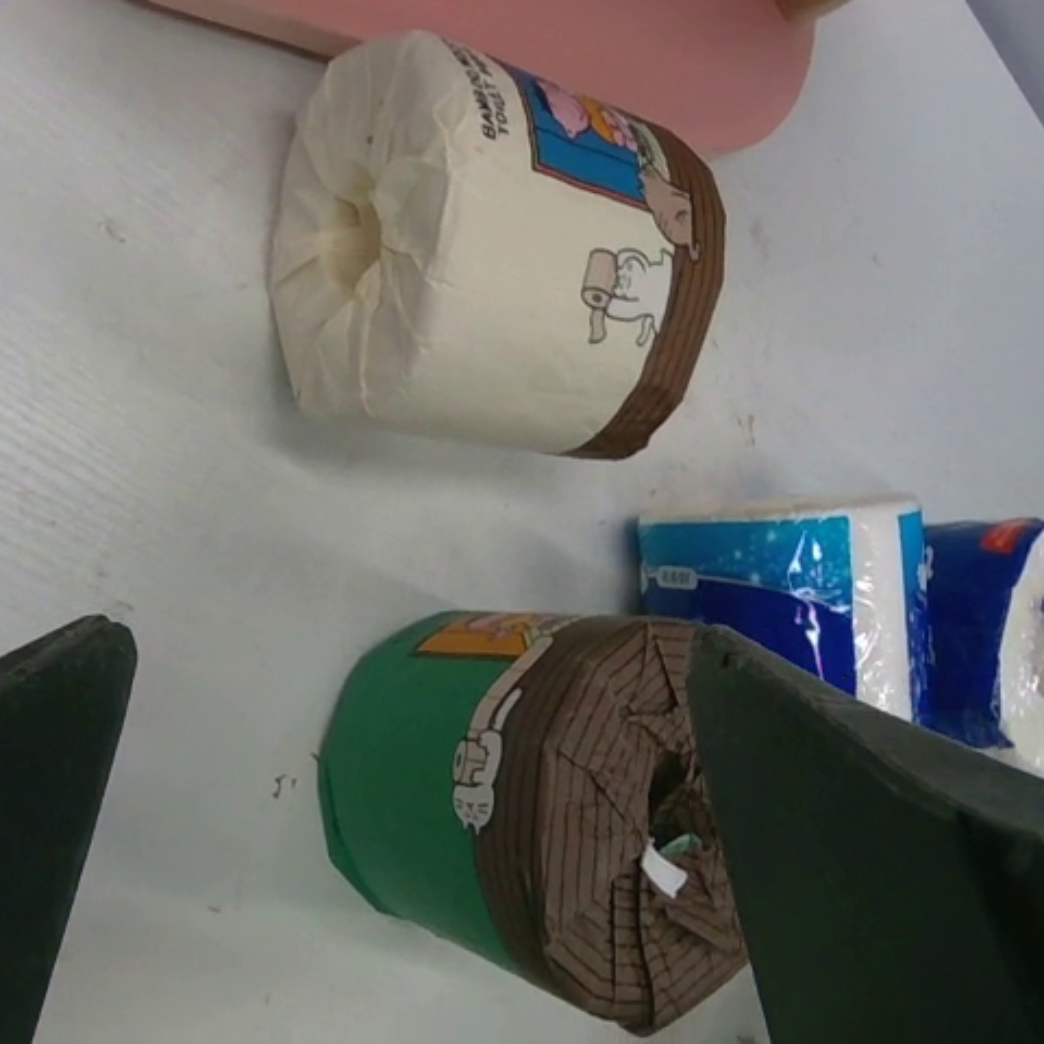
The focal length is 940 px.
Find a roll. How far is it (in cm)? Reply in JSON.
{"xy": [496, 259], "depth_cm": 25.2}
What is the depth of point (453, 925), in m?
0.277
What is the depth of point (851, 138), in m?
0.515
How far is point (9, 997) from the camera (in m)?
0.111
